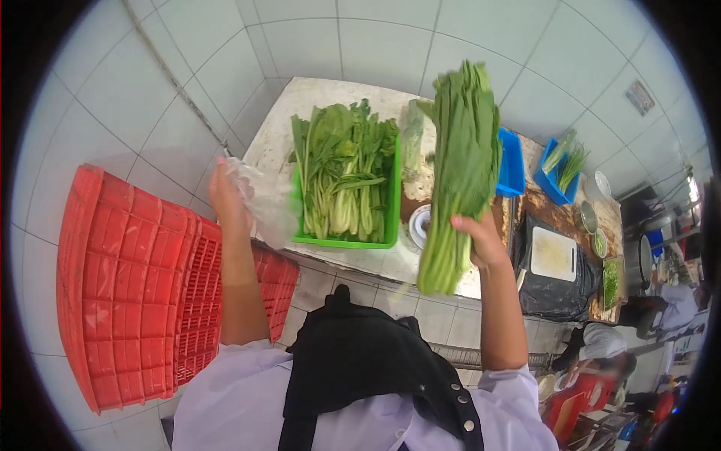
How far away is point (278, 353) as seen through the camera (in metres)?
0.273

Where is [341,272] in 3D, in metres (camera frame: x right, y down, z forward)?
(-0.172, 0.265, 1.587)

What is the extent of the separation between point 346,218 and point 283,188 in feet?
1.029

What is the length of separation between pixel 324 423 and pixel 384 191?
0.700 meters

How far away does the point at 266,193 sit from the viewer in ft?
2.642

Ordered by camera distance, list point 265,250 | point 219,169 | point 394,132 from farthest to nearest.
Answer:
point 265,250
point 394,132
point 219,169

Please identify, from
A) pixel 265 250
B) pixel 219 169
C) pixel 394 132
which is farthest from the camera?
pixel 265 250

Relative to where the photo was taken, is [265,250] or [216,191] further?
[265,250]

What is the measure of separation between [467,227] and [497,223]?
22.99 inches

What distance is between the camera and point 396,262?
74.1cm

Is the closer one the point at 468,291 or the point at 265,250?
the point at 468,291

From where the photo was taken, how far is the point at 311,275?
5.342ft

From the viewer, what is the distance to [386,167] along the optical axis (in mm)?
732

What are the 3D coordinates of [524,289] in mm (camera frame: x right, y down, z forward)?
(603, 212, 713)

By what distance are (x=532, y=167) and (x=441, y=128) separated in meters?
0.895

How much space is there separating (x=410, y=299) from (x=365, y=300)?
31.9 cm

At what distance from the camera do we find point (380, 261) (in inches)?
29.05

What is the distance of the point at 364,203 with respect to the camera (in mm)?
685

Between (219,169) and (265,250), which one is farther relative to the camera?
(265,250)

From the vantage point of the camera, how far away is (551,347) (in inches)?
53.09

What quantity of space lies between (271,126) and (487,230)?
0.908 m

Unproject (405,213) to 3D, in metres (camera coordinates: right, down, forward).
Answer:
(0.137, -0.073, 0.792)

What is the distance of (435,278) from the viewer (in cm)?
37.0
